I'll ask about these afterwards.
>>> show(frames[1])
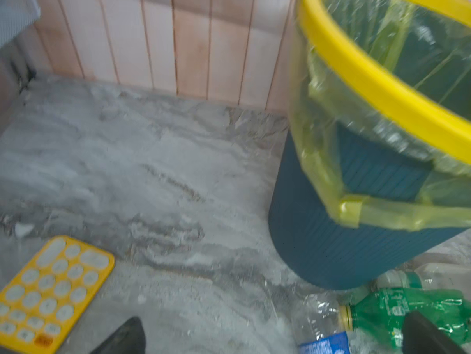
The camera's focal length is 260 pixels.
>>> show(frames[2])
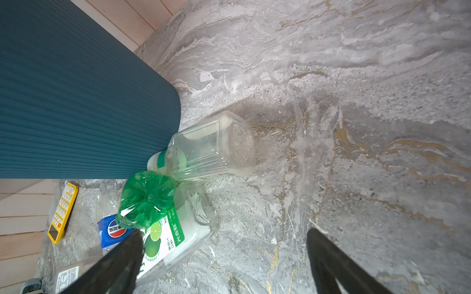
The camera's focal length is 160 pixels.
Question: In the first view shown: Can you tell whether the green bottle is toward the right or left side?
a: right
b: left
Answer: a: right

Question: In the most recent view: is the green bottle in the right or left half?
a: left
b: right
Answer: a: left

